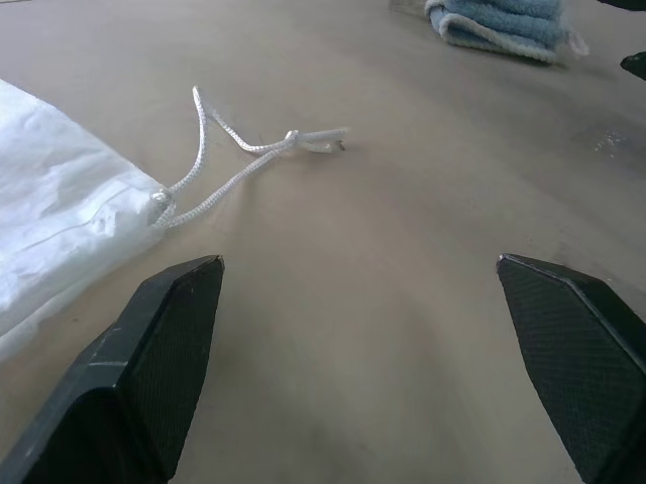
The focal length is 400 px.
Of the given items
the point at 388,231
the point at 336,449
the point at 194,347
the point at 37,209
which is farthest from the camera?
the point at 388,231

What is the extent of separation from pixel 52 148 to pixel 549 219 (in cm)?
21.7

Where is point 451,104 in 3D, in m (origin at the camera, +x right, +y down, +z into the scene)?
(0.082, -0.088, 0.252)

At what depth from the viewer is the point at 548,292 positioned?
8.0 centimetres

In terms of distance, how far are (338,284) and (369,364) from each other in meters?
0.031

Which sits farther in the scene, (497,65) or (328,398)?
(497,65)

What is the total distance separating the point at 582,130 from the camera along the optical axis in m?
0.257

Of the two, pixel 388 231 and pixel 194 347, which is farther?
pixel 388 231

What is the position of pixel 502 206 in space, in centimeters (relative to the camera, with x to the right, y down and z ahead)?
(8.6, -1.7, 19.1)

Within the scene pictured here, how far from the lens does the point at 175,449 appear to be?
6.8 centimetres

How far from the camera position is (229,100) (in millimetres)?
207

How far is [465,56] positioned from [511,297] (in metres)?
0.272

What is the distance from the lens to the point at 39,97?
0.177m

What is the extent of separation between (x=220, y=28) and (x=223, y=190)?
6.50 inches

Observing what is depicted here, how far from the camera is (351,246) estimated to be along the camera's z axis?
156 mm

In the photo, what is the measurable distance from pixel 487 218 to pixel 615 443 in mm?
132

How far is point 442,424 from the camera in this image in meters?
0.114

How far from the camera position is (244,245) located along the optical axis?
0.478 ft

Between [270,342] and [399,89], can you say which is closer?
[270,342]

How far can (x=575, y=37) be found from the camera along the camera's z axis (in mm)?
365

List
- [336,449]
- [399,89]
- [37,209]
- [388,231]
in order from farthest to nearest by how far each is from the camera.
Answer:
[399,89]
[388,231]
[37,209]
[336,449]

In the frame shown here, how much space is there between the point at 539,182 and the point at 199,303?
0.195m

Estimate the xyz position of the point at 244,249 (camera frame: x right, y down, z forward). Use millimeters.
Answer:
(-28, 3, 145)
